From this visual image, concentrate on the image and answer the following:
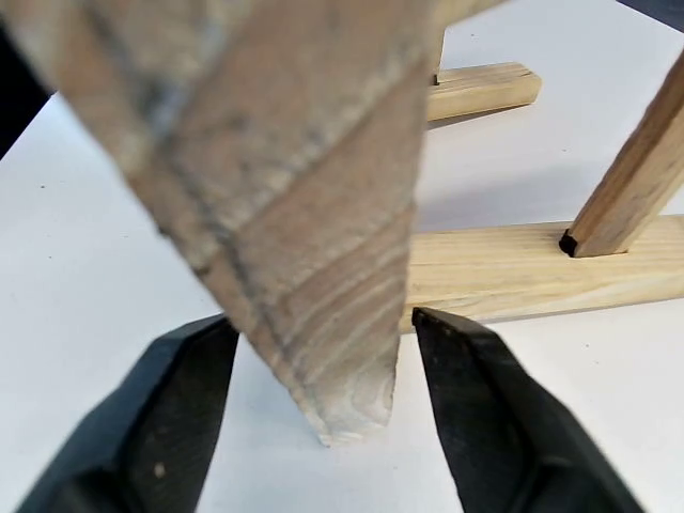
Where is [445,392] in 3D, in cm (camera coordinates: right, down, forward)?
(2.7, 2.7, 8.1)

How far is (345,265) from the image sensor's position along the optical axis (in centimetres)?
6.3

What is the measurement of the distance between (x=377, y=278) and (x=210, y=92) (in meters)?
0.042

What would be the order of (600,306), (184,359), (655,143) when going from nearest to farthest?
1. (184,359)
2. (655,143)
3. (600,306)

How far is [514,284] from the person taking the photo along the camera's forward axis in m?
0.134

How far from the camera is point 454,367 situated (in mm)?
75

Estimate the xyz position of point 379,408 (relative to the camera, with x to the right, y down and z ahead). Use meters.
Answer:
(0.015, 0.041, 0.107)

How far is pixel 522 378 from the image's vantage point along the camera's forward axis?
0.062m

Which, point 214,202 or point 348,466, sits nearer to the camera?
point 214,202

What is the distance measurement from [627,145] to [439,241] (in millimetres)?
70

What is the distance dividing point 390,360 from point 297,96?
2.71 inches

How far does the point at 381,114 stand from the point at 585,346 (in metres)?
0.141

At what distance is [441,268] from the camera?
5.48 inches

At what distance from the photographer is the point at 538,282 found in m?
0.134

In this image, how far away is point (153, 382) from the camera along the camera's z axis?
61mm

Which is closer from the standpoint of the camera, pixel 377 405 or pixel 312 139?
pixel 312 139

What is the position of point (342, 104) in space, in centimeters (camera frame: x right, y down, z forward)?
(0.1, -2.5, 4.5)

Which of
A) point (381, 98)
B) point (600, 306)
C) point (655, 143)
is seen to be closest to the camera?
point (381, 98)

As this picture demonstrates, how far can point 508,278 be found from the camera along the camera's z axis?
0.444ft

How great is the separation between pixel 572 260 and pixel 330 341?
123 mm

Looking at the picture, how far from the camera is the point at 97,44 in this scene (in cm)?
3.7

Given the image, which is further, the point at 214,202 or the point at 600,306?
the point at 600,306
